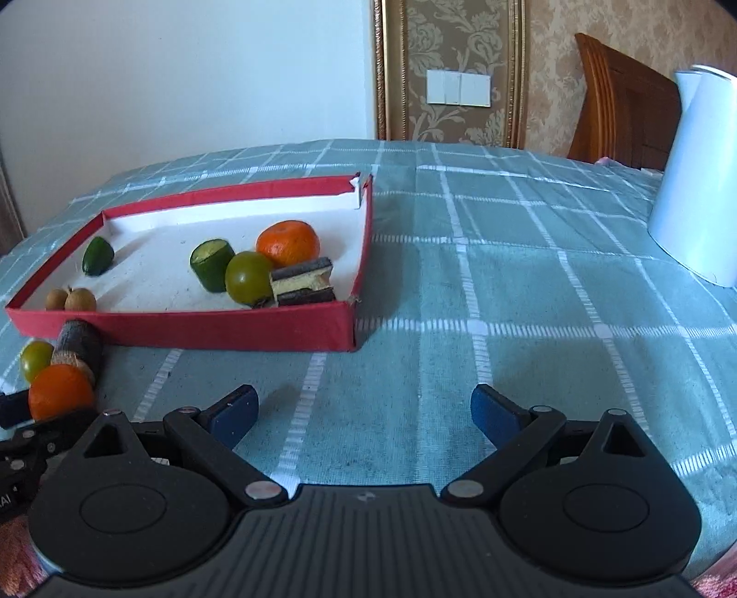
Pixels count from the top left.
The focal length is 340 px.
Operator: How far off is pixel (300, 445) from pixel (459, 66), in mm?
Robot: ~865 millimetres.
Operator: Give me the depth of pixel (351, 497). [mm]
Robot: ~55 millimetres.
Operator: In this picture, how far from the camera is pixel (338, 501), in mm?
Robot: ~53 millimetres.
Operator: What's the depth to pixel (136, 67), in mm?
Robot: ~572 millimetres.
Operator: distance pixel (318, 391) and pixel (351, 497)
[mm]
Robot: ~110 millimetres.
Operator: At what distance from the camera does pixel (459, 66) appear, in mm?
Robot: ~660 millimetres.
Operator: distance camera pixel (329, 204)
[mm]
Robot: ~312 millimetres.
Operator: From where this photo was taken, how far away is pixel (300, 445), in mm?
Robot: ~140 millimetres.
